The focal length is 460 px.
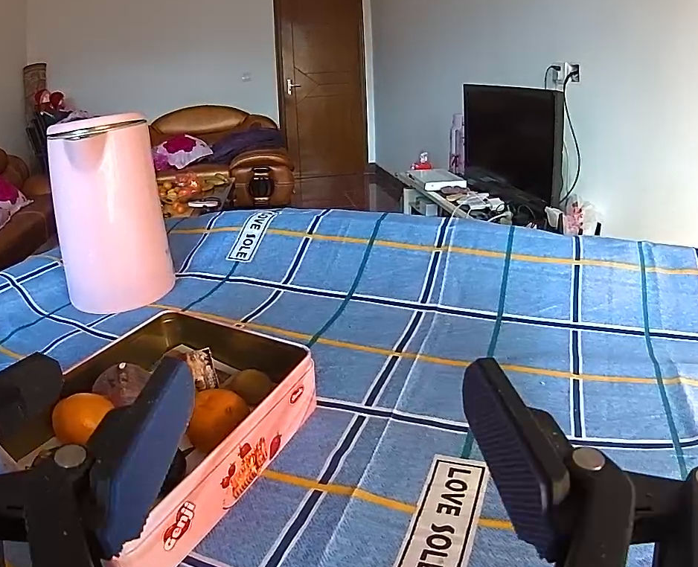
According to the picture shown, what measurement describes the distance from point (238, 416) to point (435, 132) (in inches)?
117.57

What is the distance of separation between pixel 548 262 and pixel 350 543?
1.159ft

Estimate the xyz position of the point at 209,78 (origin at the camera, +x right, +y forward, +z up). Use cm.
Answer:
(-130.5, 384.1, 191.1)

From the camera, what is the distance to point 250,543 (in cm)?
21.9

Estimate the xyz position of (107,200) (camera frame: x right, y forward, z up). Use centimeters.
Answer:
(-25.2, 42.6, 8.3)

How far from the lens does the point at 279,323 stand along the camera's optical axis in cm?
44.4

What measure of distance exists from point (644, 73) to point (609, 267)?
1193 mm

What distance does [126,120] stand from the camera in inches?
16.45

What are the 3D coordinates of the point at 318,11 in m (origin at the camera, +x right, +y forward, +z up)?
(-0.277, 3.871, 2.628)

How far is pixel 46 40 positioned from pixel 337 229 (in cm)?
458.9

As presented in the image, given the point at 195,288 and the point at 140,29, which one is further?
the point at 140,29

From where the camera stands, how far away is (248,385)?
1.058 ft

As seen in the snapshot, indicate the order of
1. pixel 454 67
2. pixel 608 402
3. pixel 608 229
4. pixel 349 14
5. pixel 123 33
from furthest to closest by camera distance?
pixel 349 14 → pixel 123 33 → pixel 454 67 → pixel 608 229 → pixel 608 402

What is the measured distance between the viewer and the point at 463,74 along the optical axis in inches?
95.20

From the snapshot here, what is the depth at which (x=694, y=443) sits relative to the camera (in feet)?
0.799

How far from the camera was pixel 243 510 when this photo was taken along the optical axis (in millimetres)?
243

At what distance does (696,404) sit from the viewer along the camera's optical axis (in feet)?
0.918

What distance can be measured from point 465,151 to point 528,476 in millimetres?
2315

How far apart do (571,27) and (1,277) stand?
1.917 m

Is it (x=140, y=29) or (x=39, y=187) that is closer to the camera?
(x=39, y=187)

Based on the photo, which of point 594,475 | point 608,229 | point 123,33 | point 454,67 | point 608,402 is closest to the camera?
point 594,475

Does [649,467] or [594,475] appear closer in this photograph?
[594,475]

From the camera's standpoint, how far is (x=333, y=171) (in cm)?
455.3
